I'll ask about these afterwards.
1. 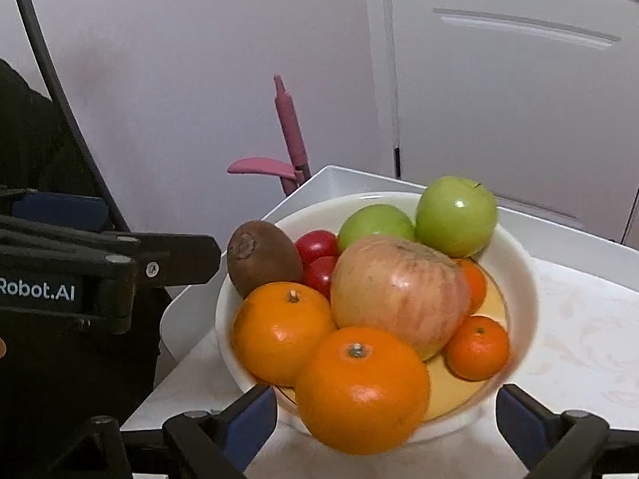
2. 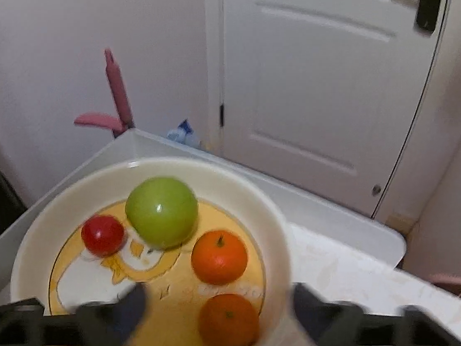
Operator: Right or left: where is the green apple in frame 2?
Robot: left
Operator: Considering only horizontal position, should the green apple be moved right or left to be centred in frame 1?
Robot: left
